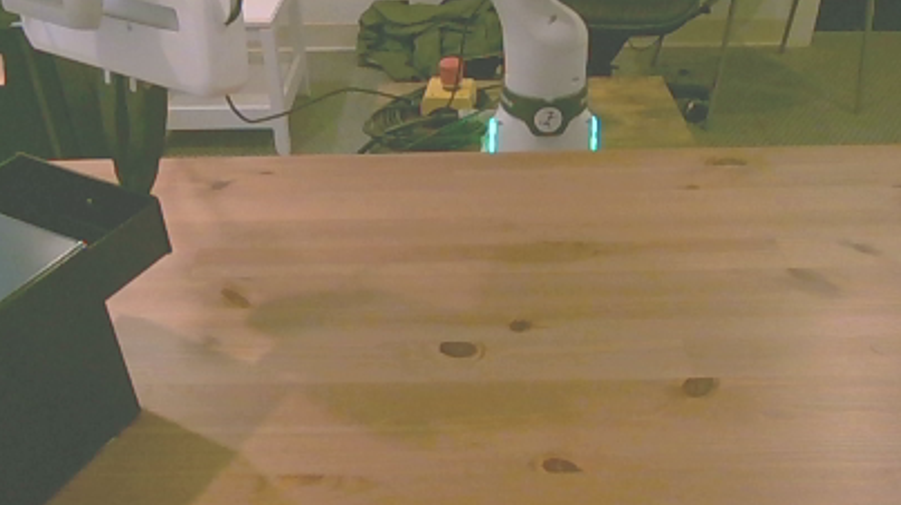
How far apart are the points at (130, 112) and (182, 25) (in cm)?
9.4
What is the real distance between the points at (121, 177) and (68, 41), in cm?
10.2
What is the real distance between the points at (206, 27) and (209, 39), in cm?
0.7
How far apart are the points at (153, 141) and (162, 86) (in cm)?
4.5
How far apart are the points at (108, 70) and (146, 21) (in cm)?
6.6
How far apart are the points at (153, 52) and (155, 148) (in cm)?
8.9
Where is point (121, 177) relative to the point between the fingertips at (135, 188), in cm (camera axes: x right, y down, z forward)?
-0.6, -0.8, -1.2
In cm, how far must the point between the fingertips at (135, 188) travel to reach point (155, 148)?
3.7
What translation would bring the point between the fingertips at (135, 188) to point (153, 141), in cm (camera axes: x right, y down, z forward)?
1.9, -3.3, -1.9
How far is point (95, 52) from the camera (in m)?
0.60
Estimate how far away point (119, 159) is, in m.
0.63
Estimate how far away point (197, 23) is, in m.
0.54
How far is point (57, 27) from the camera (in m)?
0.62
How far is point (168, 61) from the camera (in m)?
0.56
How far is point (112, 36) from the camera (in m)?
0.59
